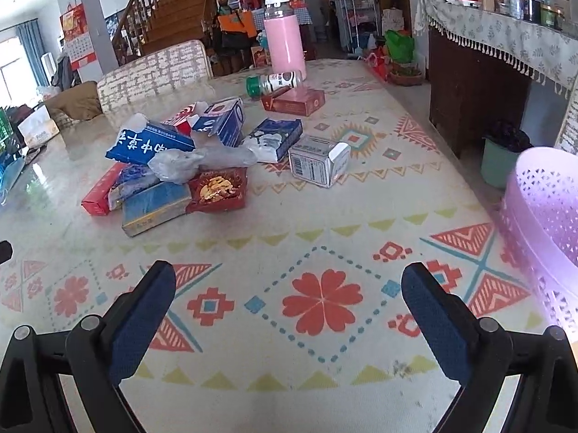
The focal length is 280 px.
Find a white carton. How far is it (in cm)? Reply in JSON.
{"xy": [318, 160], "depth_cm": 26.2}
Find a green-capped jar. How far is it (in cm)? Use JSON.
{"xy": [275, 82], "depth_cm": 49.4}
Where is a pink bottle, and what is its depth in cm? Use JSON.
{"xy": [284, 44], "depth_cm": 50.4}
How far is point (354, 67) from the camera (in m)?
0.596
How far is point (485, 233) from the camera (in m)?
0.192
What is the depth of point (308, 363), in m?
0.146
